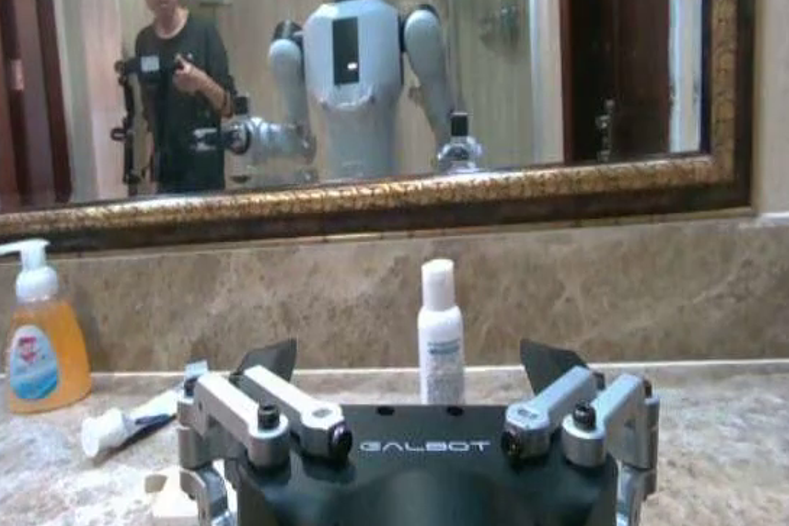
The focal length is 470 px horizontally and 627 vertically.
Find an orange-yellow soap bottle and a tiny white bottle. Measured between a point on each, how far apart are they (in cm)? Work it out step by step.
Orange-yellow soap bottle: pixel (47, 336), depth: about 56.8 cm
Tiny white bottle: pixel (440, 334), depth: about 38.9 cm
Offset across the image: about 45.9 cm
Depth offset = 56.8 - 38.9 = 17.9 cm
Straight-line distance = sqrt(offset across the image^2 + depth offset^2) = sqrt(45.9^2 + 17.9^2) = 49.3 cm
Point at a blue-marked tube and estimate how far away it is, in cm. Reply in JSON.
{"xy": [129, 426], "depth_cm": 48.3}
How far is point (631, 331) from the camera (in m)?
0.539
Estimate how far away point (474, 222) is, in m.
0.556
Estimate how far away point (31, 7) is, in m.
2.107
